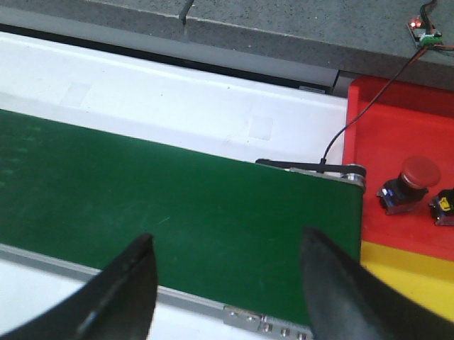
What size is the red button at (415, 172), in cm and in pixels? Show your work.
Real size: about 3.7 cm
Edges: (401, 175), (438, 168)
Size in the image = sqrt((438 - 401)^2 + (175 - 168)^2) = 38 px
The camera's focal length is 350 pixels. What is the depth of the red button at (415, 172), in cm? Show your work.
Depth = focal length * real size / size in the image = 350 * 3.7 / 38 = 34.1 cm
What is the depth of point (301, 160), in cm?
45.2
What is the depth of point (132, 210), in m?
0.34
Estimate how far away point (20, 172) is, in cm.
36.3
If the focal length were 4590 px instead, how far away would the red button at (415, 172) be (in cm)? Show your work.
Depth = focal length * real size / size in the image = 4590 * 3.7 / 38 = 446.9 cm
